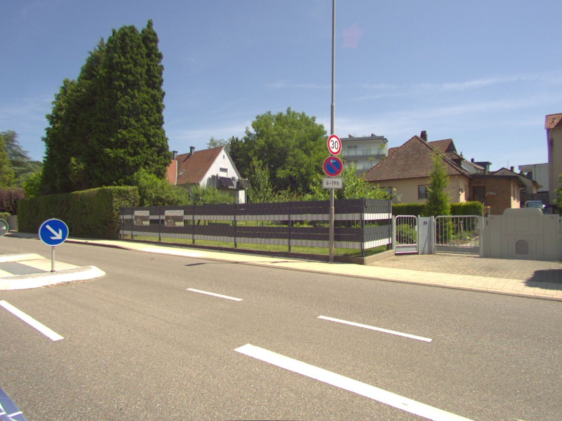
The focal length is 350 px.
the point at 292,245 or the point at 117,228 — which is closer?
the point at 292,245

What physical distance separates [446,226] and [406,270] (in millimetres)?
6116

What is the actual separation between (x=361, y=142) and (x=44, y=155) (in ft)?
158

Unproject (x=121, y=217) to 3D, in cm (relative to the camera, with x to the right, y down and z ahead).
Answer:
(-853, 35, 1834)

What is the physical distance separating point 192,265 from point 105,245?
8.17 m

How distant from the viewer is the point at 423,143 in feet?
108

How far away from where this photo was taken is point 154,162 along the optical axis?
72.9 feet

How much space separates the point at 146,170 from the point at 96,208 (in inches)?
152

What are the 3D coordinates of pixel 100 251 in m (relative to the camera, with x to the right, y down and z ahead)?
(-7.83, 1.72, 14.89)

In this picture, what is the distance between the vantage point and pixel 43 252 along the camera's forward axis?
14382 millimetres

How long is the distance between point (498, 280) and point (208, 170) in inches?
1337

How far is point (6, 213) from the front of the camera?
34751 mm

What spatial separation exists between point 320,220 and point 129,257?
6932mm

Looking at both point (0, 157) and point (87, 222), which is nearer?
point (87, 222)

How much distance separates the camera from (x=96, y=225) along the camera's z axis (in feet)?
64.2

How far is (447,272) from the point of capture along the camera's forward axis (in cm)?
865

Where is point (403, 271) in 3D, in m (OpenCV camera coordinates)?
(3.00, 1.45, 8.77)

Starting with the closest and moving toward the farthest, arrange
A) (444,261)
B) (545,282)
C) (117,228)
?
1. (545,282)
2. (444,261)
3. (117,228)

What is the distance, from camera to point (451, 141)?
7819 centimetres

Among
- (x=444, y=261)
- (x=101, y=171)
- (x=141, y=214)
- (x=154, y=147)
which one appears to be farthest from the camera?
(x=154, y=147)

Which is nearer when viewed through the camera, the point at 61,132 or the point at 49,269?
the point at 49,269

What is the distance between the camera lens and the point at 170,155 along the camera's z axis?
79.5 ft

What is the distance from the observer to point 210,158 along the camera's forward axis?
132 feet
